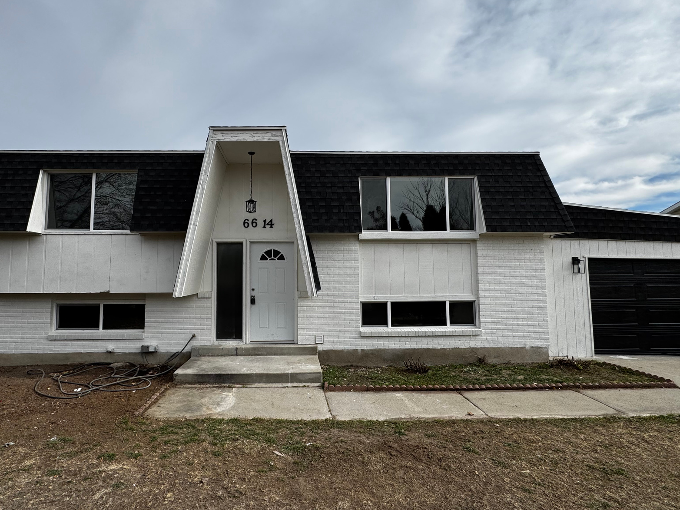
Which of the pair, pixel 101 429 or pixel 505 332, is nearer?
pixel 101 429

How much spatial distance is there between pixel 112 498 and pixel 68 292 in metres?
5.32

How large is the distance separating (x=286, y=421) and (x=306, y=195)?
14.7ft

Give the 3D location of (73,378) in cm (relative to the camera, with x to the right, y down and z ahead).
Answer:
(-483, 223, 634)

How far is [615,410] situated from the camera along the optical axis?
19.4 feet

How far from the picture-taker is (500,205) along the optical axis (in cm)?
835

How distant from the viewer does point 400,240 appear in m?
8.28

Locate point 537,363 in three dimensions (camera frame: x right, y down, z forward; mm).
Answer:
(4096, 2273, 8453)

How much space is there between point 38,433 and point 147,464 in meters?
1.81

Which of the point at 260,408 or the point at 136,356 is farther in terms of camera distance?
the point at 136,356

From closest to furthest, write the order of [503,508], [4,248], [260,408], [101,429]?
[503,508] → [101,429] → [260,408] → [4,248]

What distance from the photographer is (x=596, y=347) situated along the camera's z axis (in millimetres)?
9331

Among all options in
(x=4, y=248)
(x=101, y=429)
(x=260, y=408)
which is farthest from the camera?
(x=4, y=248)

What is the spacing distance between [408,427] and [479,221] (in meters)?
4.94

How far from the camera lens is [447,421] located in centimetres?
527

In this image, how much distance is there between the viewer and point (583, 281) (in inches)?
360

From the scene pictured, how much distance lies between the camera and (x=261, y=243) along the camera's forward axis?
317 inches

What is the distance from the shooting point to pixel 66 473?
11.2ft

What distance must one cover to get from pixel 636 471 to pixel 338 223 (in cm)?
544

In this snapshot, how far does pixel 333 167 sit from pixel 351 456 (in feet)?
18.7

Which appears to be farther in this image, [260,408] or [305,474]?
[260,408]

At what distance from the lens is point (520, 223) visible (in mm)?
8263

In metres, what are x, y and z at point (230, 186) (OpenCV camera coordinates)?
(-2.42, -1.50, 7.96)
